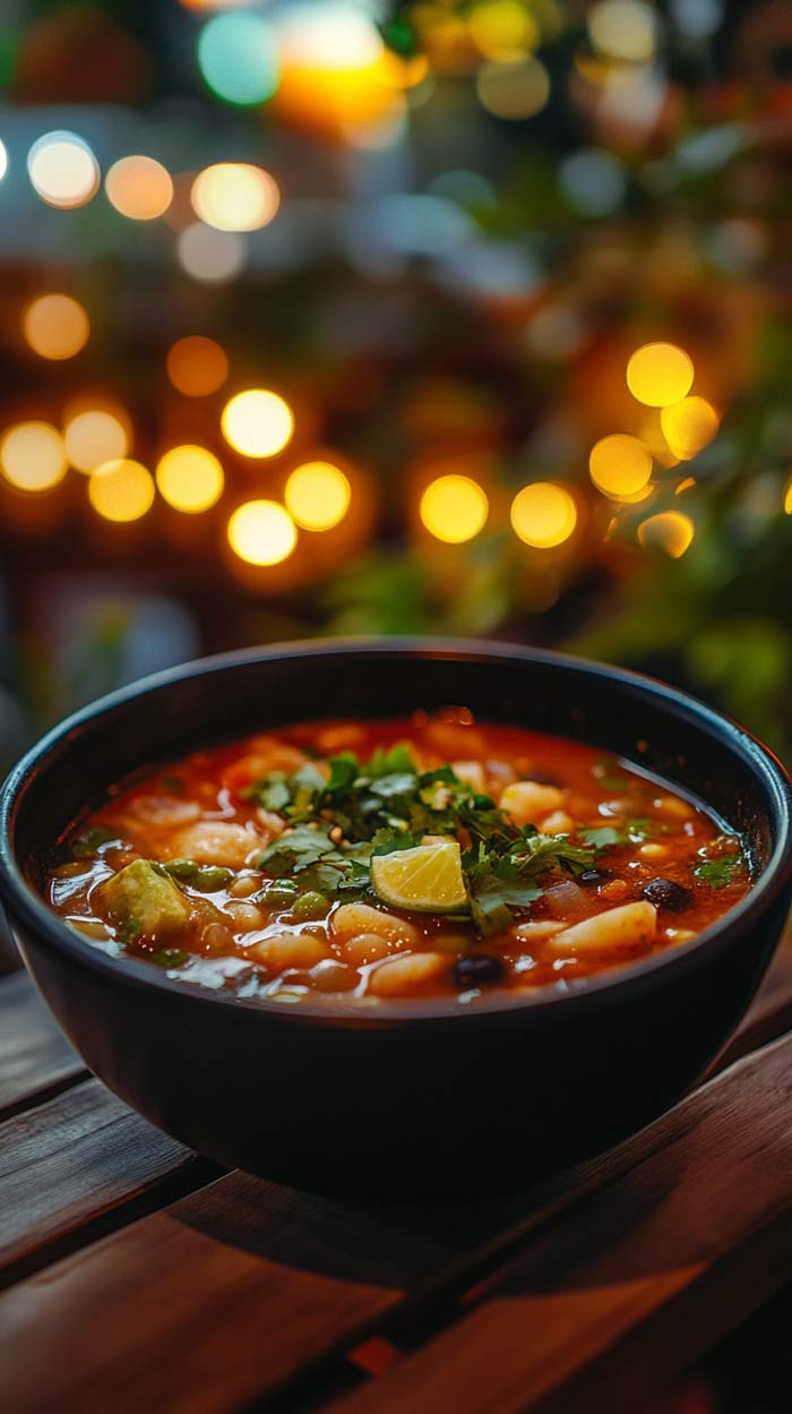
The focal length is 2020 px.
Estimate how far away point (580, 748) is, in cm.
51.3
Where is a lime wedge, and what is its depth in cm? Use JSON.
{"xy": [422, 879], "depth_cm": 43.6}
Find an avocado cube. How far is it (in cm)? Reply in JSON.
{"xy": [143, 902], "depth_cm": 43.4}
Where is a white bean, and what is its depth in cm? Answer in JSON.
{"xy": [609, 931], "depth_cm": 42.5}
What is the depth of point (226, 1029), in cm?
36.8
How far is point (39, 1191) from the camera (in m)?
0.416
